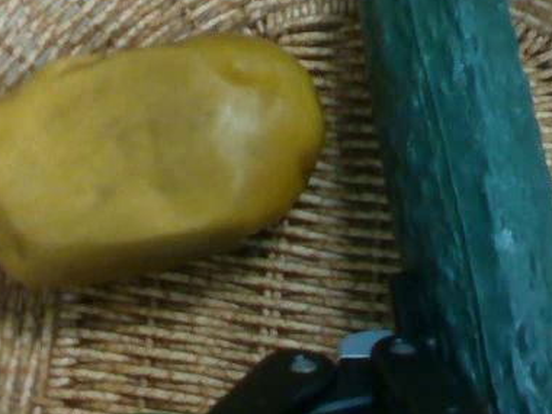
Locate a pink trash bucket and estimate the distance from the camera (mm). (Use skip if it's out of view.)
skip
At which pixel can you see the yellow potato-like vegetable, and how far away, in mm? (Use skip if it's out of view.)
(138, 157), 210 mm
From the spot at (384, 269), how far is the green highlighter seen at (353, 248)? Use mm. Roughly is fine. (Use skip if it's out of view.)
skip
